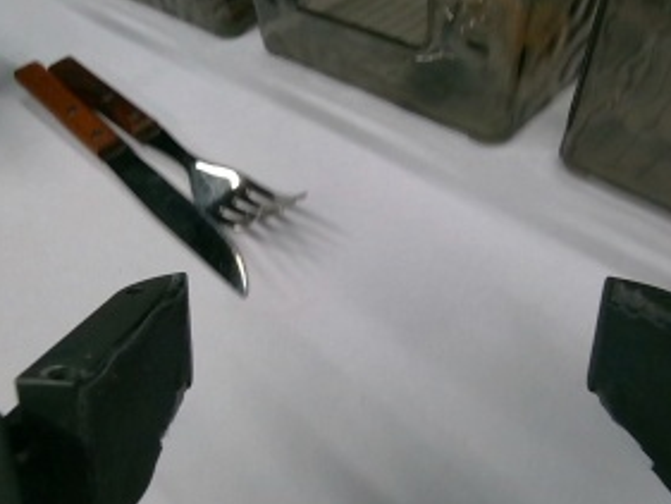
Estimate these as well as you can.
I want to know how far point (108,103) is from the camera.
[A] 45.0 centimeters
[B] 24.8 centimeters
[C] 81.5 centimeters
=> [B]
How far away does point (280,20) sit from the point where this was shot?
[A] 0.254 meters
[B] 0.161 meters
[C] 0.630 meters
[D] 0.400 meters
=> [A]
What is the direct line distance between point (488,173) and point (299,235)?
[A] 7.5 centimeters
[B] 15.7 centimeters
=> [A]
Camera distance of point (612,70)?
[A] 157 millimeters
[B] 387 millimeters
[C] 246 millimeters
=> [A]
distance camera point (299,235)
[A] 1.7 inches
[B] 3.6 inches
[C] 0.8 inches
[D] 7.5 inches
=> [D]
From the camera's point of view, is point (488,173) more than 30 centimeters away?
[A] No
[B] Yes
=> [A]
